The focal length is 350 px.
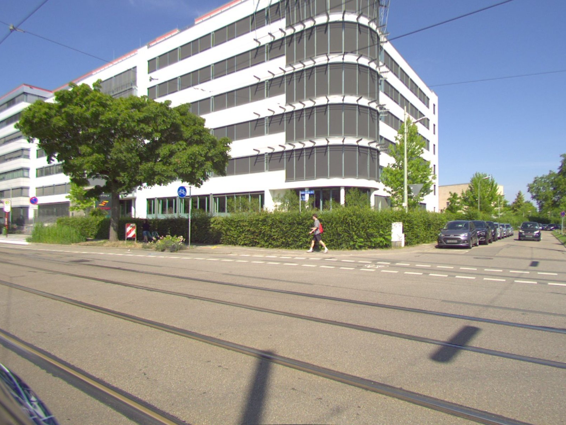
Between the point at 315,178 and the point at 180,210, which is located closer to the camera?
the point at 315,178

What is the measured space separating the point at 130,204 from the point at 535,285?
44.1 m

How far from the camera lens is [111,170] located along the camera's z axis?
68.0 ft

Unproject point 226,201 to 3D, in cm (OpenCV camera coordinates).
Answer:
(-517, -99, 3309)

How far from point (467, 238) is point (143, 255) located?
52.8ft

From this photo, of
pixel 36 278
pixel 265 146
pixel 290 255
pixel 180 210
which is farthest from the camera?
pixel 180 210

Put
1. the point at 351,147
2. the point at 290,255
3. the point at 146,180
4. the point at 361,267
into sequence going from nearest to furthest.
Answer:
the point at 361,267, the point at 290,255, the point at 146,180, the point at 351,147

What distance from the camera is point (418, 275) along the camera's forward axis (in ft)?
31.8

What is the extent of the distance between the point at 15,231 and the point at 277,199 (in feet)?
134

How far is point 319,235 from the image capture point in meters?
16.4

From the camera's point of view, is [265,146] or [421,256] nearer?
[421,256]

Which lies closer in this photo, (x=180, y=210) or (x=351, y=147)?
(x=351, y=147)

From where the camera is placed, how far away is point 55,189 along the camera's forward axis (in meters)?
55.9

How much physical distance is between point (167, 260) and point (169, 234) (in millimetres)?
11058

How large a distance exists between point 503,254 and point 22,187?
68632 mm

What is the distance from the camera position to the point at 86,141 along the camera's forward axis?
24.0 m

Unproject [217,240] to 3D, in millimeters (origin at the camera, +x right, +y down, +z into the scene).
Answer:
(-3985, 1681, 21935)

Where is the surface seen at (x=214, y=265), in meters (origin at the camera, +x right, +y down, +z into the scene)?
(-2.32, 1.77, 12.20)

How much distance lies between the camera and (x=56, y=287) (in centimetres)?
841

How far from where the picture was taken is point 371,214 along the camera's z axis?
1819cm

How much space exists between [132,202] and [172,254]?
28427 millimetres

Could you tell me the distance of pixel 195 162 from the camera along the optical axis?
18.3 m

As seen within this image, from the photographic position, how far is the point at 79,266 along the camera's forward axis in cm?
1286
